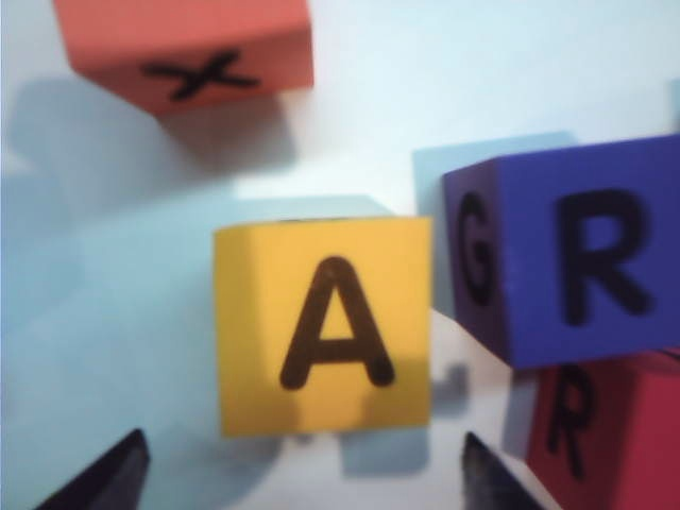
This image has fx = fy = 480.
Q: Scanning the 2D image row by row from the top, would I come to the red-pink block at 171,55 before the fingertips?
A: yes
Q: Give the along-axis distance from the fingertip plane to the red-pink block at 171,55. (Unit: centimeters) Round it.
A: 4 cm
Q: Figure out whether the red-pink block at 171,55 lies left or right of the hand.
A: left
